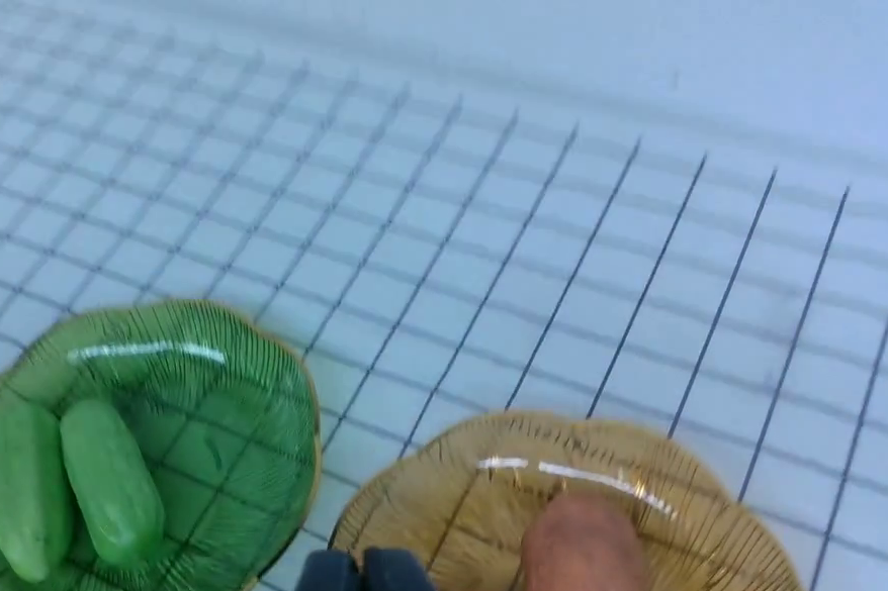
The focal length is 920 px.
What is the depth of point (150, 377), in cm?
63.4
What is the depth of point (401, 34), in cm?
76.3
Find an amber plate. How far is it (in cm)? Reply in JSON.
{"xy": [447, 506], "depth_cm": 54.5}
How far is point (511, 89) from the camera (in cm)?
73.5
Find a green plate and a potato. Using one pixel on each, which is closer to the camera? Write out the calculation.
Green plate: at (209, 387), depth ≈ 62.1 cm
Potato: at (582, 552), depth ≈ 45.8 cm
Comparison: 45.8 < 62.1
Answer: potato
